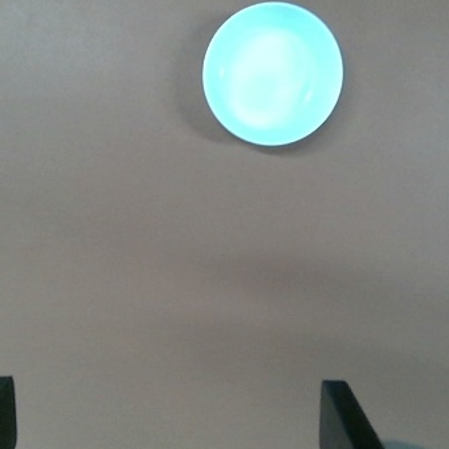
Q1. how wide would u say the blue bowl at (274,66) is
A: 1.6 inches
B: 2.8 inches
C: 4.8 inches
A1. C: 4.8 inches

